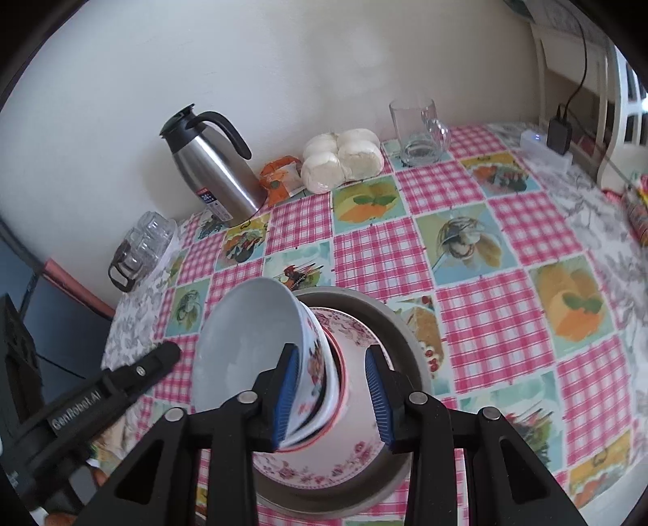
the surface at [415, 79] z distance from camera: 38 cm.
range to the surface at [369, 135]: 40 cm.
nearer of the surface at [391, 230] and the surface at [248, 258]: The surface at [391, 230].
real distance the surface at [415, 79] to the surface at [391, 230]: 38 cm.
